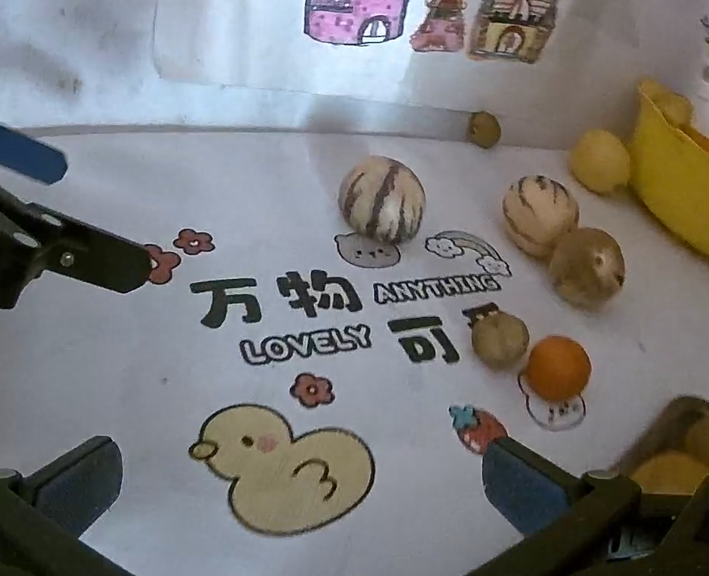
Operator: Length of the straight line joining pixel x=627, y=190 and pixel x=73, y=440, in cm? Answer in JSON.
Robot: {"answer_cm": 52.4}
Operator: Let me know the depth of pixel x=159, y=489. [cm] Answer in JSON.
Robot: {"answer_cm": 18.7}
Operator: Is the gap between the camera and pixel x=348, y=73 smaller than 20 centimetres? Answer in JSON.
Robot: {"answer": false}
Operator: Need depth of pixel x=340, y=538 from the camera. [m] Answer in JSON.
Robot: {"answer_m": 0.193}
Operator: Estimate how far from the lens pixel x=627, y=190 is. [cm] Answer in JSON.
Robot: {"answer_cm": 51.1}
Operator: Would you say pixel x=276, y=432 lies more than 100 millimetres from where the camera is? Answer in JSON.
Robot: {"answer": true}
